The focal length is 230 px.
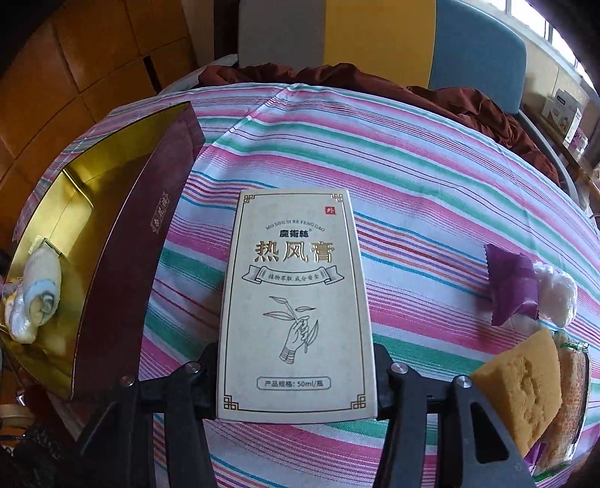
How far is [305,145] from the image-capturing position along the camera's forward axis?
0.665 feet

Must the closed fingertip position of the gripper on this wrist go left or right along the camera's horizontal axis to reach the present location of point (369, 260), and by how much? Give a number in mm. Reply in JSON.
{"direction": "right", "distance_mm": 47}

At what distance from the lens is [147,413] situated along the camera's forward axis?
57 mm

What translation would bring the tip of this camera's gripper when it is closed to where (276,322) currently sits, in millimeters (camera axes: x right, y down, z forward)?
(-8, -16, -53)

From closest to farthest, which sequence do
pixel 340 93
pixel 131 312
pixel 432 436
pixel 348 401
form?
pixel 348 401 → pixel 432 436 → pixel 131 312 → pixel 340 93

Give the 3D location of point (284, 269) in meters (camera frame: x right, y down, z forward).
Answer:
(-0.004, 0.003, 0.086)

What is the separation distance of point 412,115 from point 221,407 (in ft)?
1.185

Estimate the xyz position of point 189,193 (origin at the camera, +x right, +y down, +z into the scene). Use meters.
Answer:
(-0.094, -0.062, 0.185)

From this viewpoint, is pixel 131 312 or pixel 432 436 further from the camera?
pixel 131 312

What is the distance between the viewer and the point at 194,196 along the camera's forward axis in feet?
0.604

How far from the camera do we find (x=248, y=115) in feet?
0.799

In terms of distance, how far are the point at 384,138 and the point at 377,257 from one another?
0.152 metres

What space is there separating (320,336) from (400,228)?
115 mm

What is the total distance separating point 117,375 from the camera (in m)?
0.092

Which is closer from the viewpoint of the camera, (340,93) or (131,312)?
(131,312)

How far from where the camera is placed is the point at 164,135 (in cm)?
14.3

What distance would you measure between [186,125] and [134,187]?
105mm

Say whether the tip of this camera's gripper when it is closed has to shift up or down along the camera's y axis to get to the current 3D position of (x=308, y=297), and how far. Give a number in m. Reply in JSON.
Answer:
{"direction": "up", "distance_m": 0.024}

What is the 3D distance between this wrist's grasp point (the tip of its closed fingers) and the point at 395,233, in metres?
0.093

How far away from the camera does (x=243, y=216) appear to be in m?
0.098

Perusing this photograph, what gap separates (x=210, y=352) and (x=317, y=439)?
0.072 m

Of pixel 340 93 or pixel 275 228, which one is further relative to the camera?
pixel 340 93

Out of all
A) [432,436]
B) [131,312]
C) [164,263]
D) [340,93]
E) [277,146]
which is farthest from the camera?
[340,93]

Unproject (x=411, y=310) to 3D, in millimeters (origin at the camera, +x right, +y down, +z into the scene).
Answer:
(71, 29, 125)

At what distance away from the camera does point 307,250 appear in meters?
0.090

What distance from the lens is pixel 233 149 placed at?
21.5cm

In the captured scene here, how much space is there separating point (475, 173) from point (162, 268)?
31.7 cm
